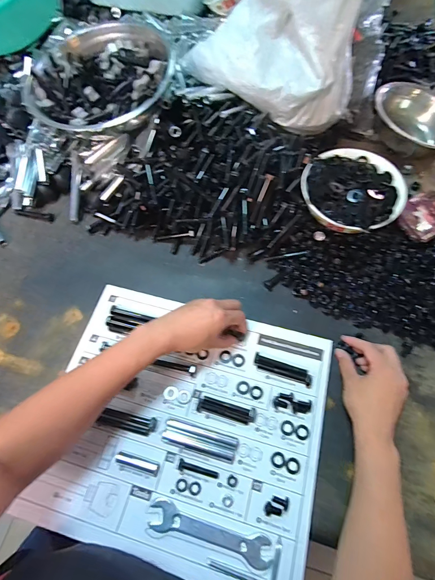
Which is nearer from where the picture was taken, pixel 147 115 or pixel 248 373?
pixel 248 373

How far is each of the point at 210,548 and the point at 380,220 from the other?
0.47 meters

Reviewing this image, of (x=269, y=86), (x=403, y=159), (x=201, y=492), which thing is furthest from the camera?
(x=403, y=159)

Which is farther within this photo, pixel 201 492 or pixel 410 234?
pixel 410 234

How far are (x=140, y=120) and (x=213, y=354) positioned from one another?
425 millimetres

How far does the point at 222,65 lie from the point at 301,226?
1.001 feet

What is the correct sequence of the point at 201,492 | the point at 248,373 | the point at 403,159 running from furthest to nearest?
the point at 403,159
the point at 248,373
the point at 201,492

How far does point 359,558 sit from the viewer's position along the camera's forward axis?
1.100ft

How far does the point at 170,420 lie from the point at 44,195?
0.48m

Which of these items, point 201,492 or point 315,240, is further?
point 315,240

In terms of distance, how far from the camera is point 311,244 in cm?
51.0

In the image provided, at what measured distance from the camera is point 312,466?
1.357 ft

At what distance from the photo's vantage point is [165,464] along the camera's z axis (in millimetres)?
421

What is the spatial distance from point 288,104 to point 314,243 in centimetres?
23.9

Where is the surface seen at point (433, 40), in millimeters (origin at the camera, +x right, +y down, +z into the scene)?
(531, -614, 775)

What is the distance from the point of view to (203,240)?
1.833 feet

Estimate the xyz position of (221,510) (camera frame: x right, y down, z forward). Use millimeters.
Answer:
(5, 276, 395)

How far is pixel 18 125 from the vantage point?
60.0 centimetres

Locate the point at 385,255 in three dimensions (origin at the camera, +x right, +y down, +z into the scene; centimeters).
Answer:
(26.1, -5.3, 49.1)

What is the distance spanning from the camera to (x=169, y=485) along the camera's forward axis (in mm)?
411

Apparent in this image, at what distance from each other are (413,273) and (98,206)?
55.2 cm

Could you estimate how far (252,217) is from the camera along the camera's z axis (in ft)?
1.65

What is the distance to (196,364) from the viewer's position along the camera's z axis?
0.48 m
